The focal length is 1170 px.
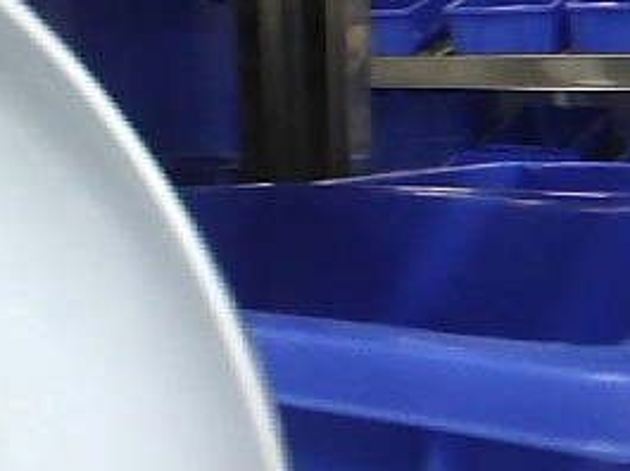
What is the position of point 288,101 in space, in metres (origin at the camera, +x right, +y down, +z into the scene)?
(-0.023, -0.117, 1.021)

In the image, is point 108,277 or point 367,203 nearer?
point 108,277

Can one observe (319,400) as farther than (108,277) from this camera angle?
Yes

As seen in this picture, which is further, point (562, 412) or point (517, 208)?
point (517, 208)

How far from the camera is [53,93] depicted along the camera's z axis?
0.15 meters

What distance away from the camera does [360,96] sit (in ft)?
3.38

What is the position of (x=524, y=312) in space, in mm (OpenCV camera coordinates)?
(128, 47, 719)

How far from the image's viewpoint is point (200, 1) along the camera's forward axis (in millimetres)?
1176

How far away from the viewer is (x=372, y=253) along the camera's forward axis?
2.531 ft

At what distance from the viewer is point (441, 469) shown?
9.74 inches

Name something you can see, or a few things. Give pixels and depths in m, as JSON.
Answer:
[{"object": "blue bin", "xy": [605, 369], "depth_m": 0.219}]

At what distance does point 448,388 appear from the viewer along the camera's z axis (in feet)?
0.75

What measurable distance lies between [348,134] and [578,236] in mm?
364

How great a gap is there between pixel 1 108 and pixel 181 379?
0.04 m

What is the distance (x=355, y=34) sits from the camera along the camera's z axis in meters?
1.03

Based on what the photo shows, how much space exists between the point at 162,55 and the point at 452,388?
3.090 ft

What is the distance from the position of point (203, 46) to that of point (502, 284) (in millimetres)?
560

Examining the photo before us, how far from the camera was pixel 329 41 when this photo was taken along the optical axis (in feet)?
3.37
